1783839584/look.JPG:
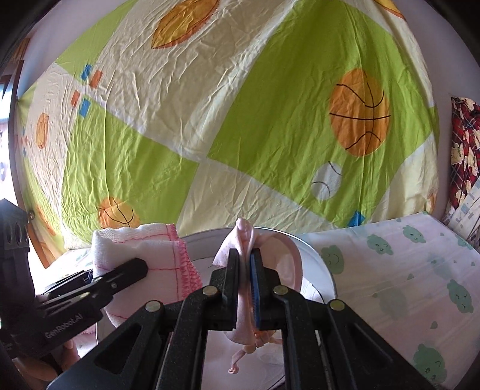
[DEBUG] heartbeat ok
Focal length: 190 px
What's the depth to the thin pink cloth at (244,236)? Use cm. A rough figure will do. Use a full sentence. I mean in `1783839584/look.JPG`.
The distance from the camera to the thin pink cloth at (244,236) comes out to 12 centimetres.

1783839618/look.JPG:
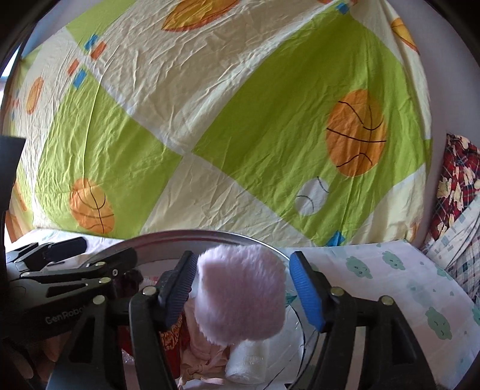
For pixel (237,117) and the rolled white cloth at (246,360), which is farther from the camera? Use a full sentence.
When pixel (237,117) and the rolled white cloth at (246,360) are compared by camera distance, the farther is pixel (237,117).

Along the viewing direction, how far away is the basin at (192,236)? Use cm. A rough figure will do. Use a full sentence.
The depth of the basin at (192,236) is 27 centimetres.

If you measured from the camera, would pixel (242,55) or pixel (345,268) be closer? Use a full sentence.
For pixel (242,55) versus pixel (345,268), closer to the camera is pixel (242,55).

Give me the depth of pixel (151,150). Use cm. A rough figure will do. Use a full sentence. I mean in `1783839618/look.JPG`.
The distance from the camera to pixel (151,150) comes out to 27 centimetres.

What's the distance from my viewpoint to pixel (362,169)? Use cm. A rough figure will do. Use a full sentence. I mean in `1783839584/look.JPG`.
Pixel (362,169) has a depth from the camera of 29 centimetres.

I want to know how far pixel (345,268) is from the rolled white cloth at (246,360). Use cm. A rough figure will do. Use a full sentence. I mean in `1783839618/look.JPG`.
The distance of pixel (345,268) from the rolled white cloth at (246,360) is about 23 centimetres.

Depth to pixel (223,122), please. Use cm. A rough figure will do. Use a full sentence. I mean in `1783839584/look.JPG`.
Pixel (223,122) sits 28 centimetres from the camera.

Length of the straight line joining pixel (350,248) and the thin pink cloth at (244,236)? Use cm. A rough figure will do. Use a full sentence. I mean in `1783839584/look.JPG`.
As the crow flies, pixel (350,248) to the thin pink cloth at (244,236) is 24 centimetres.

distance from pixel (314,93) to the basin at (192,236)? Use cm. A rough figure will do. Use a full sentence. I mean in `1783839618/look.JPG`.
Taking depth into account, pixel (314,93) and the basin at (192,236) are 31 centimetres apart.

